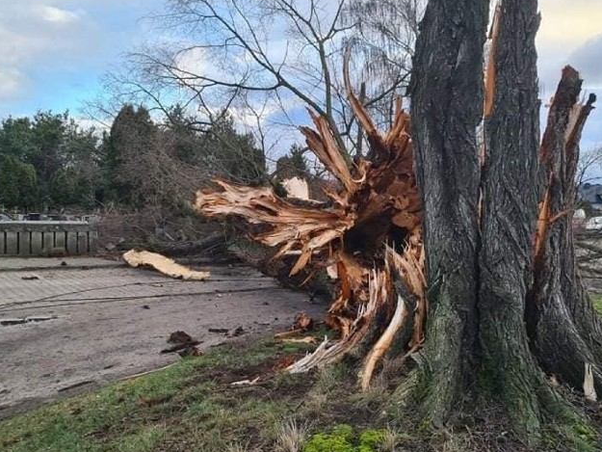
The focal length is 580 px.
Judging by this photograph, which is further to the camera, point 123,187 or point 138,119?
point 123,187

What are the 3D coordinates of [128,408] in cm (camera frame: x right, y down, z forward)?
(-108, 114, 372)

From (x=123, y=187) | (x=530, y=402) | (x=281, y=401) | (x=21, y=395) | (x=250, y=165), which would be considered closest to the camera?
(x=530, y=402)

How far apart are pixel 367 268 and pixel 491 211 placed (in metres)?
3.51

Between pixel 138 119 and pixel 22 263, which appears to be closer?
pixel 22 263

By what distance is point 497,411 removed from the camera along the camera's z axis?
9.35 ft

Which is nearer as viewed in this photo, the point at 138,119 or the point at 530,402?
the point at 530,402

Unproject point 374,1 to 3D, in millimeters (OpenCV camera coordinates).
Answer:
(2036, -6239, 16091)

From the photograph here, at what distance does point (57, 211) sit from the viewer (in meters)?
30.0

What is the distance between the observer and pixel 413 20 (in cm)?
1570

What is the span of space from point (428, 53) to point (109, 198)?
86.9 ft

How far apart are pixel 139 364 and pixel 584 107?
4.12 m

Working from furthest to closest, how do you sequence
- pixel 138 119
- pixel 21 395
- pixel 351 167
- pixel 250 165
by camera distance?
1. pixel 138 119
2. pixel 250 165
3. pixel 351 167
4. pixel 21 395

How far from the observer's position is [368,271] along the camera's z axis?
20.6 ft

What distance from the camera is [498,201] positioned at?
3.08 meters

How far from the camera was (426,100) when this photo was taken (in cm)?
323

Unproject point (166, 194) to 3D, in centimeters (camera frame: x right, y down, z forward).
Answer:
(-321, -76, 1398)

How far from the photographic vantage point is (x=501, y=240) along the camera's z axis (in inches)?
120

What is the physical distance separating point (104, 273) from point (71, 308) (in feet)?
12.3

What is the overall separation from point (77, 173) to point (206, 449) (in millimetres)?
30360

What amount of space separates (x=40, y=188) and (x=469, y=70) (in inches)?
1256

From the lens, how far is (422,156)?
333cm

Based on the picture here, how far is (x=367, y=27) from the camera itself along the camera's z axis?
634 inches
